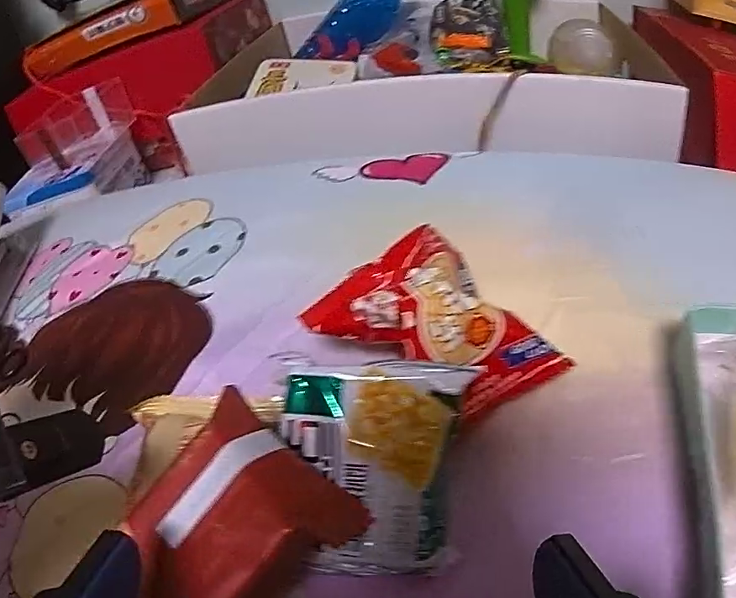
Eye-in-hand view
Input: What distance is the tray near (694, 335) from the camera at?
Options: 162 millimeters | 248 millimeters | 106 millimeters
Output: 162 millimeters
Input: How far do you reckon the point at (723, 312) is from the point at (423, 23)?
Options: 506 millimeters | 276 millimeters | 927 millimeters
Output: 506 millimeters
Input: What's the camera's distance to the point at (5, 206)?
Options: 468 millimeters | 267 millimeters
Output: 468 millimeters
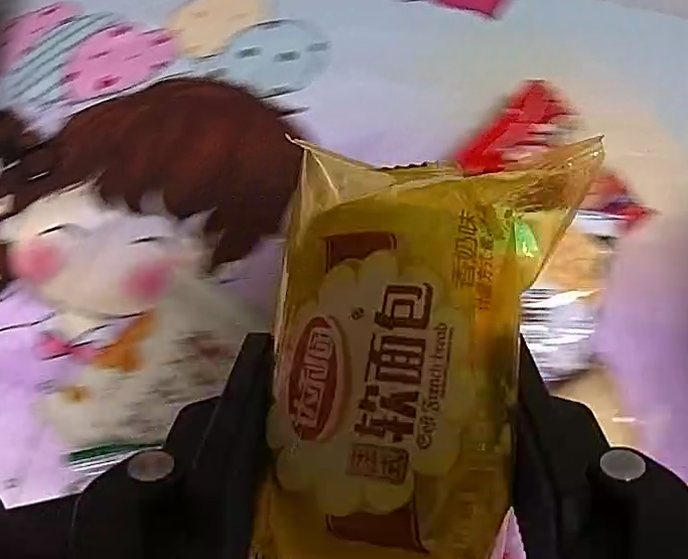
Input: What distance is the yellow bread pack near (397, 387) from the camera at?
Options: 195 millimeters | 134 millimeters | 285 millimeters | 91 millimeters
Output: 91 millimeters
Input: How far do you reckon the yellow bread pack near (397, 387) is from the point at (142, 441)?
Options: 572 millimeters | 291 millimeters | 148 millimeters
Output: 148 millimeters
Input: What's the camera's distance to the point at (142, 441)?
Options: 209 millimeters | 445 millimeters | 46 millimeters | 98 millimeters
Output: 209 millimeters
